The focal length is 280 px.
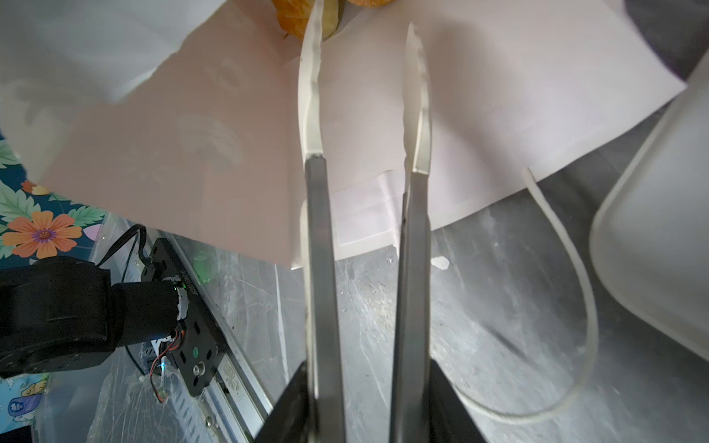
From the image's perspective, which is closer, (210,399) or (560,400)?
(560,400)

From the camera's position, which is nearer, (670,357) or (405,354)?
(405,354)

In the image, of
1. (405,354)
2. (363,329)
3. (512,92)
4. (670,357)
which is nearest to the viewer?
(405,354)

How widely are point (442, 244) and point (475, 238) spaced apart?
22 millimetres

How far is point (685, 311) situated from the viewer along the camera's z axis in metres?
0.124

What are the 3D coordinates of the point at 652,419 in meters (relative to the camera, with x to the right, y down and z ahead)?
(0.144, 0.090, 0.130)

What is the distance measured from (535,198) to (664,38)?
98 millimetres

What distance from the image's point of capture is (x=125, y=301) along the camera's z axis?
305mm

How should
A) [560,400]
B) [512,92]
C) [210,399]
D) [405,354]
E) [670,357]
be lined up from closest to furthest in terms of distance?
[405,354]
[670,357]
[560,400]
[512,92]
[210,399]

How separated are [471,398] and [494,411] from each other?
0.013m

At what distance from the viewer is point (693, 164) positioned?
12.5 centimetres

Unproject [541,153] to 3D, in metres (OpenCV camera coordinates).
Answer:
(0.114, -0.039, 0.163)

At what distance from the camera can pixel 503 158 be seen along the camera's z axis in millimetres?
176

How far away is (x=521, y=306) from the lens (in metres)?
0.164

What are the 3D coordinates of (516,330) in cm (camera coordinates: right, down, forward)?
(9.7, 6.1, 16.5)

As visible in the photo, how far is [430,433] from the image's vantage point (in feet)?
0.249

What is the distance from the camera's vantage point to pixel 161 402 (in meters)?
0.364

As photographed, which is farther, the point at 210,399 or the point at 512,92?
the point at 210,399

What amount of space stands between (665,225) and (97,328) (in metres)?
0.412

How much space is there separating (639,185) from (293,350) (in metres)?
0.268

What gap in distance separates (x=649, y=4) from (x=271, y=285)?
12.98 inches

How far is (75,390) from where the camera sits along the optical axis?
0.519m

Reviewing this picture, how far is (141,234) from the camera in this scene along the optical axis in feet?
1.350
